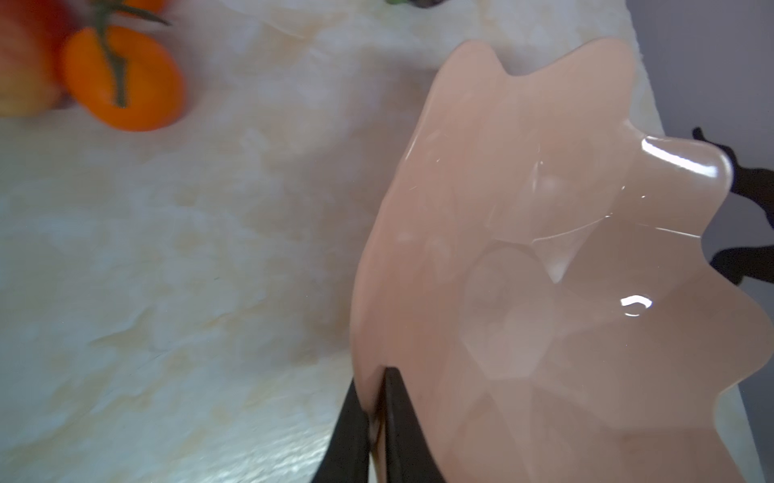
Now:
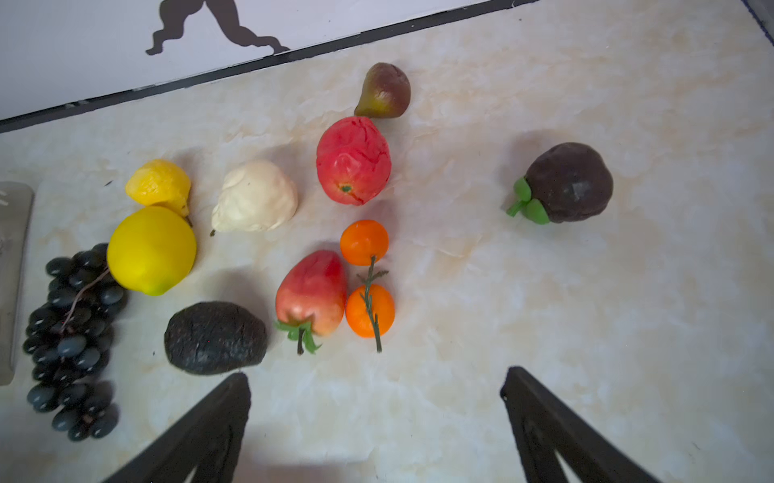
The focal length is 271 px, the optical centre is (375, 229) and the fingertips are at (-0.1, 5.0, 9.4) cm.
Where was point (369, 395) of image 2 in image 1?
[138, 227]
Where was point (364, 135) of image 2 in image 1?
out of view
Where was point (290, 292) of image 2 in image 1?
out of view
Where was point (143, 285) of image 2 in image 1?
out of view
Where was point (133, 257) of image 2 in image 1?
out of view
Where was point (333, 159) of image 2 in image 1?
out of view
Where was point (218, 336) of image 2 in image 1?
out of view
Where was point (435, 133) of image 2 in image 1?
out of view
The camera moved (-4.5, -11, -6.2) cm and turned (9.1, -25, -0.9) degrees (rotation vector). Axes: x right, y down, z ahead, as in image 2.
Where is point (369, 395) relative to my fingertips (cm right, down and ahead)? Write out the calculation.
In image 1: (138, 227)
Lens distortion: small, but non-square pixels can throw off triangulation
Depth by eye ≈ 23.3 cm
Right of the camera ≈ -0.5 cm
Down from the camera ≈ 13.5 cm
Offset = (right, down, depth) - fingertips = (-0.5, 13.5, 23.3) - (-0.1, 5.0, 9.4) = (-0.4, 8.5, 13.9) cm
Between the fingers? no
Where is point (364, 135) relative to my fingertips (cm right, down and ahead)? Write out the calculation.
In image 1: out of view, so can't triangulate
Depth by eye ≈ 23.5 cm
Right of the camera ≈ -1.0 cm
Down from the camera ≈ -7.6 cm
Offset = (right, down, depth) - fingertips = (-1.0, -7.6, 23.5) - (-0.1, 5.0, 9.4) = (-0.9, -12.6, 14.1) cm
Between the fingers? no
